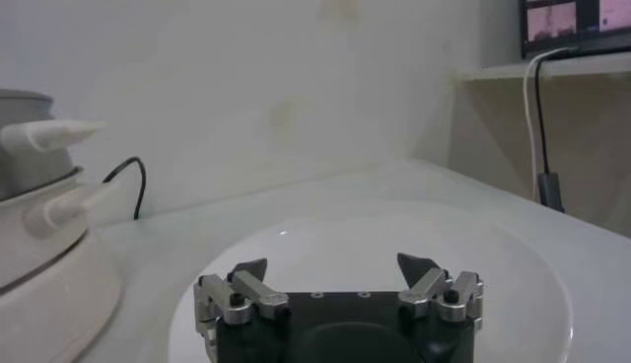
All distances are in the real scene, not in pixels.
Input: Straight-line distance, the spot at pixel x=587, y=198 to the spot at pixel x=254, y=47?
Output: 833 mm
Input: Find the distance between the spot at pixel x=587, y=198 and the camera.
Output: 774 mm
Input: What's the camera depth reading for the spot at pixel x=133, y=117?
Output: 581 mm
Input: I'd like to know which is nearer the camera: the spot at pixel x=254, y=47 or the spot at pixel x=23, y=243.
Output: The spot at pixel x=23, y=243
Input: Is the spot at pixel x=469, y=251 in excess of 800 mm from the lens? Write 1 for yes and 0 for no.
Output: 0
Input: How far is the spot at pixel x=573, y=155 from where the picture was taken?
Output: 738 mm
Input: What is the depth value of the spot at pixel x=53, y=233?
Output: 260 mm
